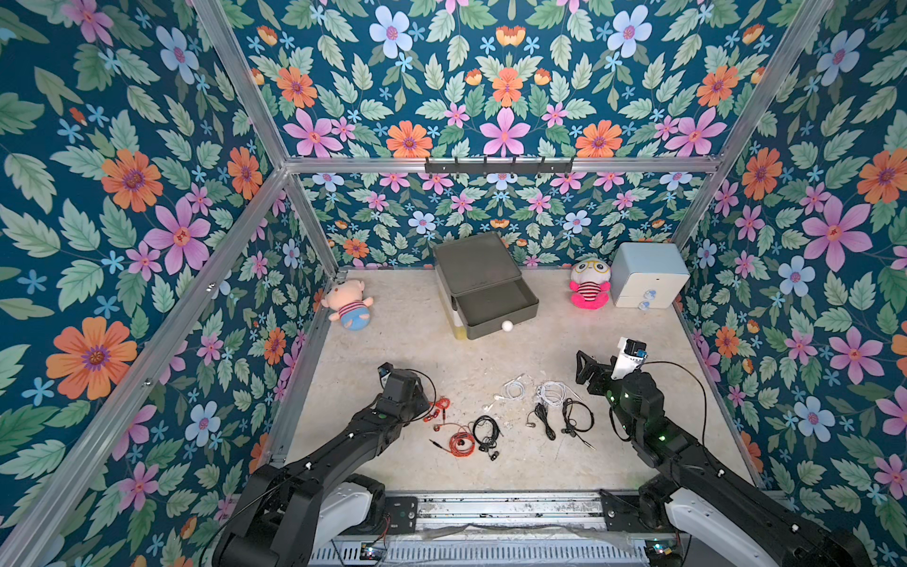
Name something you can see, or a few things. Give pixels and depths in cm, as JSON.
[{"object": "pink pig plush toy", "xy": [345, 296], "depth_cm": 105.7}, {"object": "white blue mini drawer cabinet", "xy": [643, 276], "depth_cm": 100.8}]
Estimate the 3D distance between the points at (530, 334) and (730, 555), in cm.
64.3
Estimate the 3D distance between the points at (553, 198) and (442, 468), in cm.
81.3
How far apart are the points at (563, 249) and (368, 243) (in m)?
0.68
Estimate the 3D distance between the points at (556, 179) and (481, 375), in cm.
60.4
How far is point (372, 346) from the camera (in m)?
1.03
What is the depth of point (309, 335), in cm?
111.2
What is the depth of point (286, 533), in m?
0.41
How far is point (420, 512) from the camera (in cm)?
76.1
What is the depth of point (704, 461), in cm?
55.3
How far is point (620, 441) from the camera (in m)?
0.70
